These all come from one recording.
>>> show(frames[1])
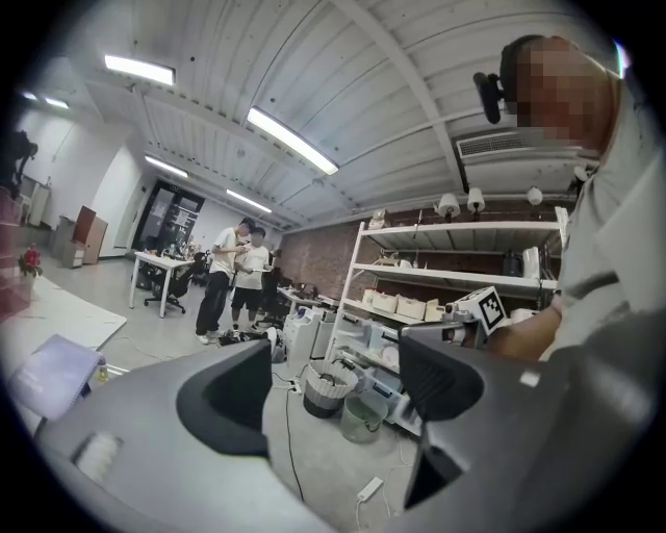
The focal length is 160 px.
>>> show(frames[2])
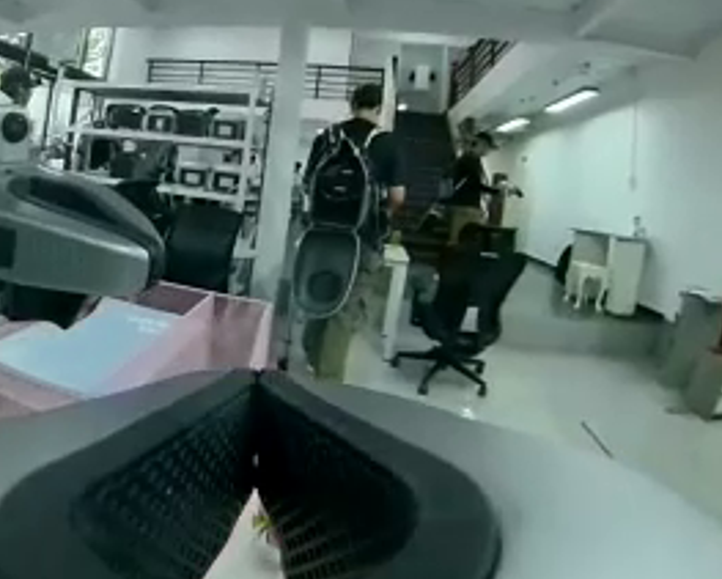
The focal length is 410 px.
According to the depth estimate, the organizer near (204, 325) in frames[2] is 0.58m from the camera.
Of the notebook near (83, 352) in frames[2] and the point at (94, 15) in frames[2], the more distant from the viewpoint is the point at (94, 15) in frames[2].
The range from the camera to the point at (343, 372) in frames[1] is 1.33m.
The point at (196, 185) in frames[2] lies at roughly 3.20m from the camera.
